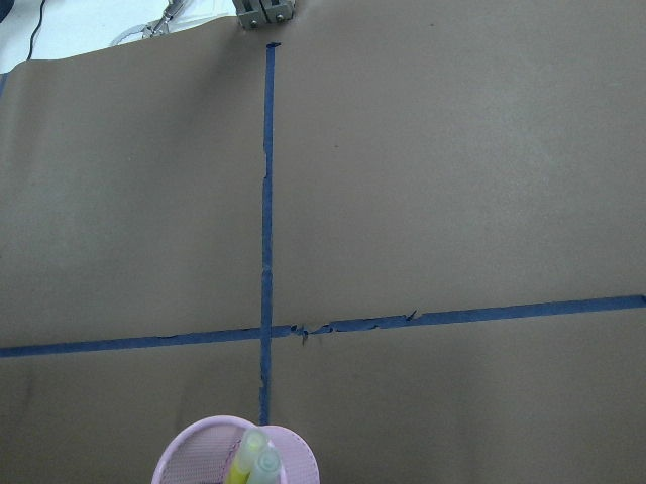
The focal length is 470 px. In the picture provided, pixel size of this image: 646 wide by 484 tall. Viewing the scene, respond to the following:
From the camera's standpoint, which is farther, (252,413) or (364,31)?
(364,31)

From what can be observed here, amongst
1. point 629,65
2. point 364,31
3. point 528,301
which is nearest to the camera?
point 528,301

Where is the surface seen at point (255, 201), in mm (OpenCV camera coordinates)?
(-69, -40, 474)

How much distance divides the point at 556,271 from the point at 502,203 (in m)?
0.07

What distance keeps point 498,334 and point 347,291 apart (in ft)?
0.42

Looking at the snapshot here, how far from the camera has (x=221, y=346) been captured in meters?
0.42

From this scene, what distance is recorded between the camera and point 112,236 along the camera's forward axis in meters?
0.50

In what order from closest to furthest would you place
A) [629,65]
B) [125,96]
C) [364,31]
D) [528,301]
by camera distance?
[528,301] < [629,65] < [364,31] < [125,96]

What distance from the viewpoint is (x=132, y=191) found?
0.52 metres

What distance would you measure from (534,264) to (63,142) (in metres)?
0.55

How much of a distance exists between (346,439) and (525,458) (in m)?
0.13

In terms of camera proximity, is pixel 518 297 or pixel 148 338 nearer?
pixel 518 297

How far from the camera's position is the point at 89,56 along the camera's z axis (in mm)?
623

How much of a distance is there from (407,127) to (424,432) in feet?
0.92

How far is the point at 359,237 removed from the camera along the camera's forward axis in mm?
432

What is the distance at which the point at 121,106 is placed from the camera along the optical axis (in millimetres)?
573

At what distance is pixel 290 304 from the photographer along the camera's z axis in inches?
16.65

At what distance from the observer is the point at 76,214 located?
52.4 centimetres

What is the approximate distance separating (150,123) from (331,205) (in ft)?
0.84

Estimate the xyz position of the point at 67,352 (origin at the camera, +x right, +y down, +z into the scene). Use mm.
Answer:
(-253, 110, 459)

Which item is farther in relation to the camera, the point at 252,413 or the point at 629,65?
the point at 629,65

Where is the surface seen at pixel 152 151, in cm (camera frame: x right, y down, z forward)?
(-19.5, -10.1, 53.3)

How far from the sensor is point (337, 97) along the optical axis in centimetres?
50.0
